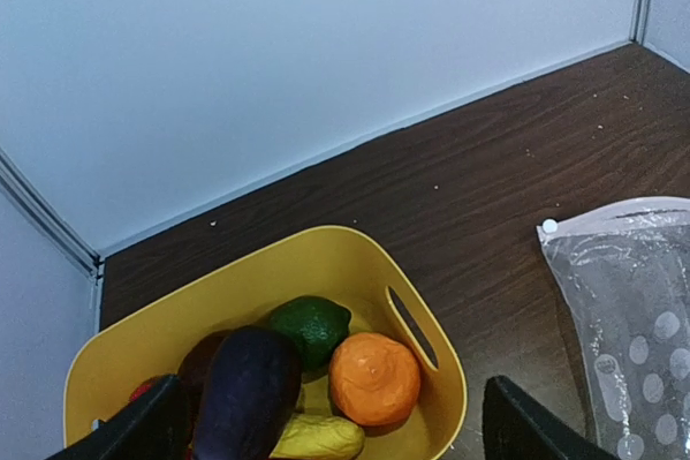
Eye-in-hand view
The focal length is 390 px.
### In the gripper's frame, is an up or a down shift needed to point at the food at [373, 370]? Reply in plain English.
In the gripper's frame, pointing straight at the food at [373, 370] requires the gripper to move down.

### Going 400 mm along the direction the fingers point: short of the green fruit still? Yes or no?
no

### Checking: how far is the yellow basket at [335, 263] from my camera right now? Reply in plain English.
The z-distance from the camera to the yellow basket is 342 mm.

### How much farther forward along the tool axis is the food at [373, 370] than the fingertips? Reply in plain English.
The approach depth from the fingertips to the food at [373, 370] is about 140 mm.

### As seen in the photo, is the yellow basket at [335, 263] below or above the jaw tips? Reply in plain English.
The yellow basket at [335, 263] appears above the jaw tips in the photo.

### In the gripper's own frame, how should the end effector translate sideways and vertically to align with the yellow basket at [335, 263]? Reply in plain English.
In gripper coordinates, pointing the fingers straight at the yellow basket at [335, 263] calls for a shift of 1 mm right and 105 mm down.

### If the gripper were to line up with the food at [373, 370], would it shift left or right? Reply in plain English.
To bring the tool in line with the food at [373, 370], nudge it right.

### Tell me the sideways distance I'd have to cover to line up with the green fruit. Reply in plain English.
The TCP must translate sideways to align with the green fruit, by 15 mm left.

